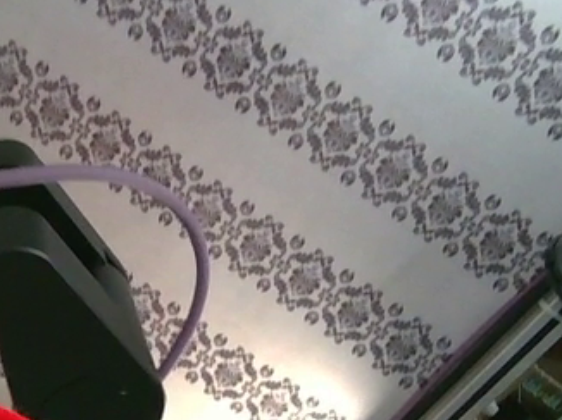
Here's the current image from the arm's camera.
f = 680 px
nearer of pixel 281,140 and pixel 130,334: Pixel 130,334.
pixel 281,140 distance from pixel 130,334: 399mm.
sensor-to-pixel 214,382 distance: 720mm.
